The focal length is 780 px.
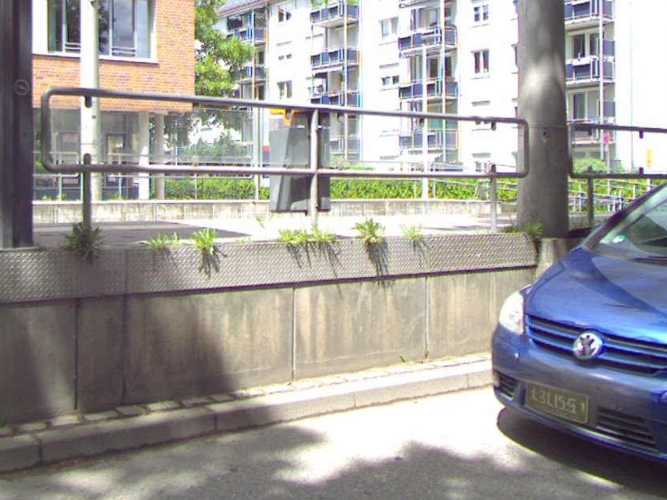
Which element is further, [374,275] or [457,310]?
[457,310]

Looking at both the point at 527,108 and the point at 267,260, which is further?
the point at 527,108

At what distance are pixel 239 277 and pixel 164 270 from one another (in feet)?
1.69

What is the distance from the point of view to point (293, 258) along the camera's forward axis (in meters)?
5.16

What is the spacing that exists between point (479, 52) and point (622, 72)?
8215mm

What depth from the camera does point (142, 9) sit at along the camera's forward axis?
71.7ft

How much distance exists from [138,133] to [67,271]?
18545 millimetres

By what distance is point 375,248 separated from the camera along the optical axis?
5.57 m

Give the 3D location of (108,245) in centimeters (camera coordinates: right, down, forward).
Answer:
(-132, -2, 449)

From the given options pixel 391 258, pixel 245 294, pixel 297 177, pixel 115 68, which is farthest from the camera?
pixel 115 68

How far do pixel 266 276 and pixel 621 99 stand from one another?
37.0 metres

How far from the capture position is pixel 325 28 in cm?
5273

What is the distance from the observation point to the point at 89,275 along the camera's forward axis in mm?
4260

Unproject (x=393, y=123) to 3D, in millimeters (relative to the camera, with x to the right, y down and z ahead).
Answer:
(3593, -7549, 49106)

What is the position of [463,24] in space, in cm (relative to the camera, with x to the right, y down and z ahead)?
(718, -1216, 4458)

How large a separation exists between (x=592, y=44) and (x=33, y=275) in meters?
37.3

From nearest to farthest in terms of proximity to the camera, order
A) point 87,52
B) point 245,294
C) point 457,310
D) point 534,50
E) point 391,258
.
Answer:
1. point 245,294
2. point 391,258
3. point 457,310
4. point 534,50
5. point 87,52

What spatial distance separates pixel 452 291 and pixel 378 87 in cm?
4470

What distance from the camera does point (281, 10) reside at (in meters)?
56.2

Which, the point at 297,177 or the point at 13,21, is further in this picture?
the point at 297,177

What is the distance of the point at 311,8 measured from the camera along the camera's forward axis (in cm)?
5087

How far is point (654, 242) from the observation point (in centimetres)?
549

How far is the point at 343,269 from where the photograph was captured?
5.41 metres
